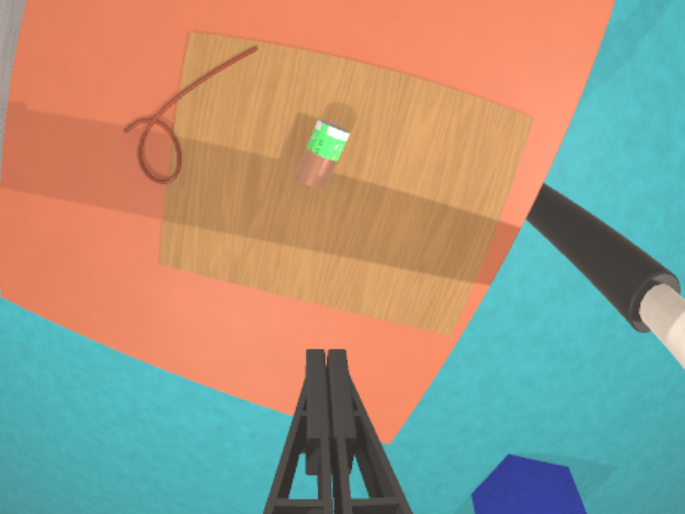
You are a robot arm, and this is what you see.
distance from camera to the point at (375, 195) (m): 0.446
measured depth of the battery located at (321, 155) (m): 0.398
which farther the point at (428, 115) or the point at (431, 486): point at (431, 486)
